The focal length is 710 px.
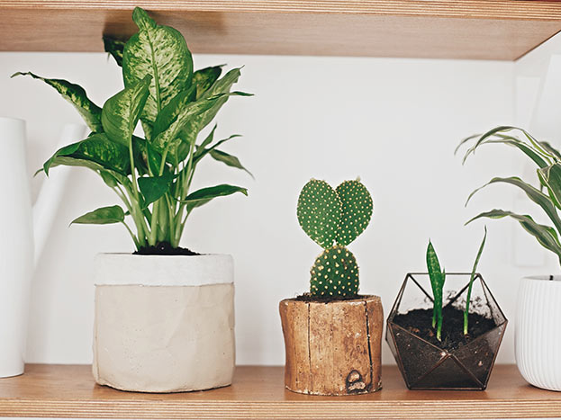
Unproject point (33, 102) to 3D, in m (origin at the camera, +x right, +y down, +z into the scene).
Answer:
(-0.40, -0.17, 1.15)

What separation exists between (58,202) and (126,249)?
0.45 ft

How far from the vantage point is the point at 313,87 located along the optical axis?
1.16 meters

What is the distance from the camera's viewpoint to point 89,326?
44.8 inches

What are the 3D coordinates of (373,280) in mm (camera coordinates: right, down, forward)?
(150, 113, 1149)

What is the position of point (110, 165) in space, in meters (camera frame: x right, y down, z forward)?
(-0.22, -0.06, 0.90)

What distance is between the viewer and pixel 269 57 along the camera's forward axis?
3.82ft

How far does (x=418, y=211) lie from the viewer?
3.81 feet

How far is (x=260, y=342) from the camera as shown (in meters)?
1.14

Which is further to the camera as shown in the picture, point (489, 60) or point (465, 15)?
point (489, 60)

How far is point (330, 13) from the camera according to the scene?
0.91 m

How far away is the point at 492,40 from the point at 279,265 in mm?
472

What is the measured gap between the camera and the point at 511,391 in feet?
3.00

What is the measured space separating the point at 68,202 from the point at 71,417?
40cm

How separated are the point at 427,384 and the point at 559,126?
0.43 meters

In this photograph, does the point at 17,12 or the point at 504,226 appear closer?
the point at 17,12

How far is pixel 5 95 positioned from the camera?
3.78ft

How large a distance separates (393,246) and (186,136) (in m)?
0.41

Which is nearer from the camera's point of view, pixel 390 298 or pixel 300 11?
pixel 300 11

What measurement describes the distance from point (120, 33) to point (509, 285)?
72cm

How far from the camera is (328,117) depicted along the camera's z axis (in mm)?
1164
